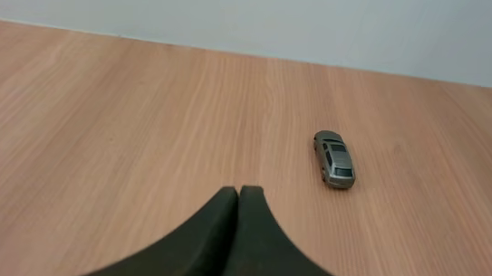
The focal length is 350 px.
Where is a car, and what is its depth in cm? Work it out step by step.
Location: (331, 150)
Edge pixels: (320, 163), (349, 155)
Span in pixels = √((349 - 320)² + (163 - 155)²) = 30 px
True span ≈ 2.6 cm
Depth = focal length × true span / span in pixels = 350 × 2.6 / 30 = 30.3 cm
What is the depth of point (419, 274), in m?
0.251
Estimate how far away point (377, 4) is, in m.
0.453
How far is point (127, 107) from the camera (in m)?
0.353
